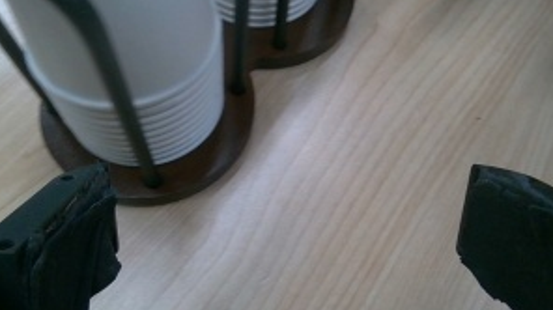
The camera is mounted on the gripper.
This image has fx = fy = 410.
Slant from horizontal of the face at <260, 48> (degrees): 8°
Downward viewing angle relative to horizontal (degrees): 62°
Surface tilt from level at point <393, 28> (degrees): 0°
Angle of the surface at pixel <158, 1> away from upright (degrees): 8°
